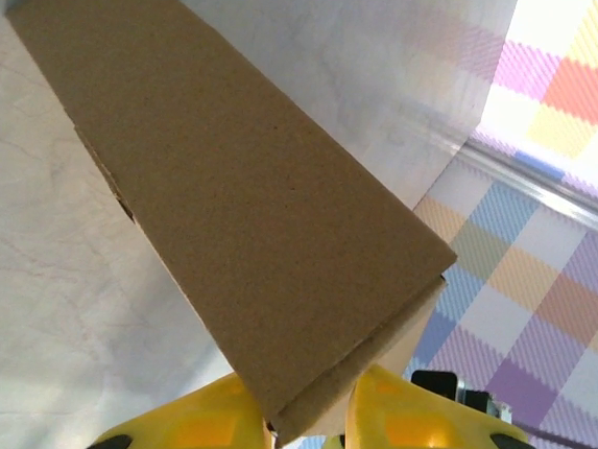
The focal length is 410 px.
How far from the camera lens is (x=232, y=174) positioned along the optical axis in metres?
0.087

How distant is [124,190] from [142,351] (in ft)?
0.742

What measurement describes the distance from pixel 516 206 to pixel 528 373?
29.5cm

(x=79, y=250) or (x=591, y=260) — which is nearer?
(x=79, y=250)

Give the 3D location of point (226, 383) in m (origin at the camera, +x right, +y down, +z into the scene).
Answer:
(-0.014, 0.031, 0.080)

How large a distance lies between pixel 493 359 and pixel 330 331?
68.3 centimetres

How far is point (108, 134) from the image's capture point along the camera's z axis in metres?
0.095

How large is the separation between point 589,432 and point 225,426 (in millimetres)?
727

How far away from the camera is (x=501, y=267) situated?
2.316 feet

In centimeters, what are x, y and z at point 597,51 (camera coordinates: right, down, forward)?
(36.6, -21.2, 49.8)

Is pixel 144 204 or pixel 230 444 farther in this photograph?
pixel 144 204

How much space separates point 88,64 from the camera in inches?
4.21

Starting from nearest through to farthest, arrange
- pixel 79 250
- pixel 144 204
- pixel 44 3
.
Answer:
pixel 144 204 → pixel 44 3 → pixel 79 250

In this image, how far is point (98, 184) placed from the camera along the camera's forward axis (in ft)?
0.592

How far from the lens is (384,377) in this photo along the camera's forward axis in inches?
3.20

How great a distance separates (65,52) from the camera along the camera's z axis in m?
0.110

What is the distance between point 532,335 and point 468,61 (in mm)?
446

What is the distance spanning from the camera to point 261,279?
0.076 meters

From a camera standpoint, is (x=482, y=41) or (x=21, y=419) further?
(x=482, y=41)

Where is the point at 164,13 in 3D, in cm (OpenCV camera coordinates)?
(-3.6, -5.7, 11.2)

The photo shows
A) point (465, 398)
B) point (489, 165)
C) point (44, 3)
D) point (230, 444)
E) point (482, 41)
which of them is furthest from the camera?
point (489, 165)

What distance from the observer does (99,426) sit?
0.288m

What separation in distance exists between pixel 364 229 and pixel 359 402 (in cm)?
3.2
